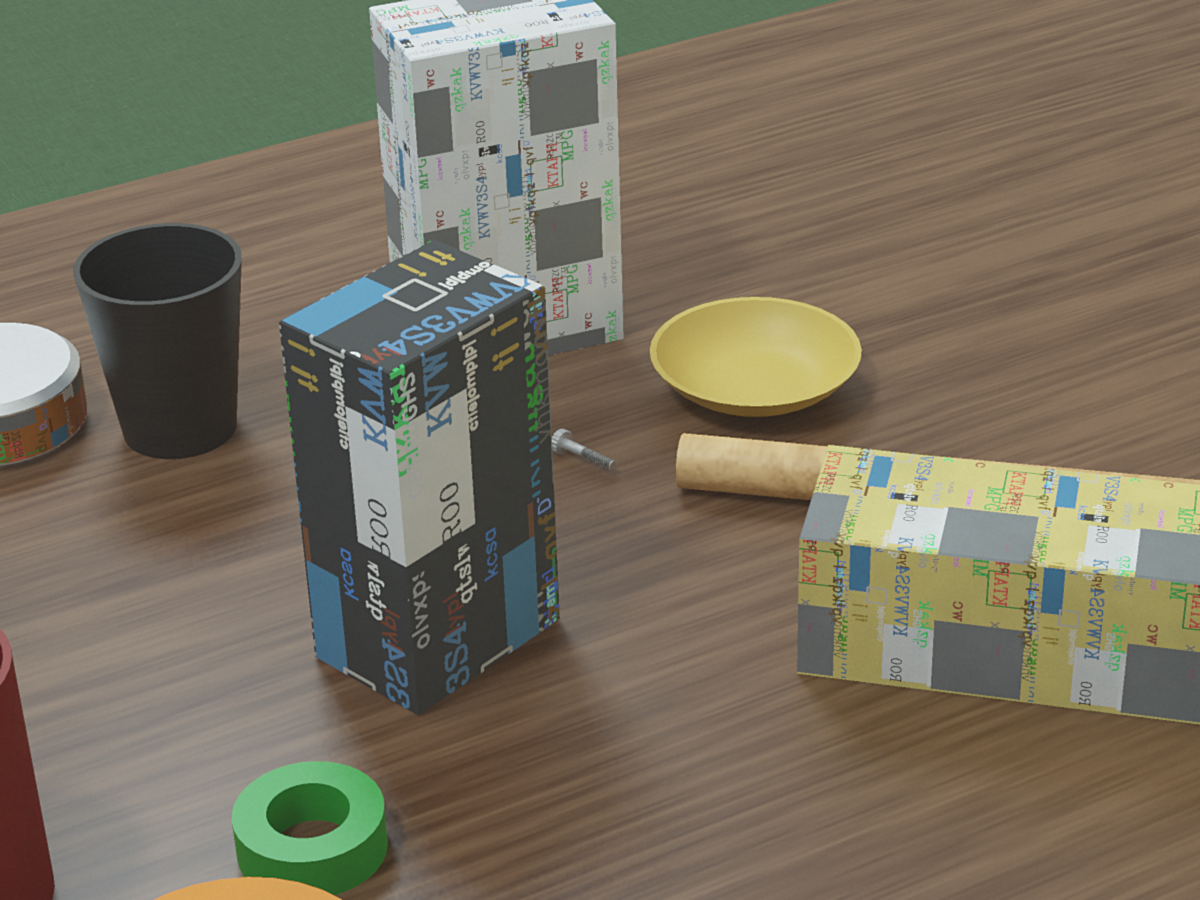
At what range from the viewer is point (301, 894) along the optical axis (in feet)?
3.009

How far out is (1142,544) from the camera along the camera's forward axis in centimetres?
104.2

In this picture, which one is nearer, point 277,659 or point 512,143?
point 277,659

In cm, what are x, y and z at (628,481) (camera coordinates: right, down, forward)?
(1.3, 1.5, 121.5)

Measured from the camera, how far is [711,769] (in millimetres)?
1042

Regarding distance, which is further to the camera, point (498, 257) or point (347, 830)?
point (498, 257)

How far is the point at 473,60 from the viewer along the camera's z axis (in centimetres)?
121.0

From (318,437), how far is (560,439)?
21.5 centimetres

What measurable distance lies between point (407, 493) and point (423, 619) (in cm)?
6.3

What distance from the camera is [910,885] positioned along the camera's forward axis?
0.983 meters

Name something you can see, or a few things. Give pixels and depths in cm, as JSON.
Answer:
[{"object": "bowl", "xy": [755, 355], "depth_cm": 129.8}, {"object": "bolt", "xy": [567, 444], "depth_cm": 122.8}]

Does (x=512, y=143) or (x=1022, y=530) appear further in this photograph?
(x=512, y=143)

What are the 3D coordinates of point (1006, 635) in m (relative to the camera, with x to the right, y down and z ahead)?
(0.163, 0.074, 1.054)

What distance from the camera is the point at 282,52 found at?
3793 mm

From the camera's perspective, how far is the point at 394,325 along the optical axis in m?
1.013

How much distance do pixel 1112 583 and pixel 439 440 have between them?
26.9 cm

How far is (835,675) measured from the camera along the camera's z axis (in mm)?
1086

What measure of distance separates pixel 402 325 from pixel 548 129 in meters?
0.258
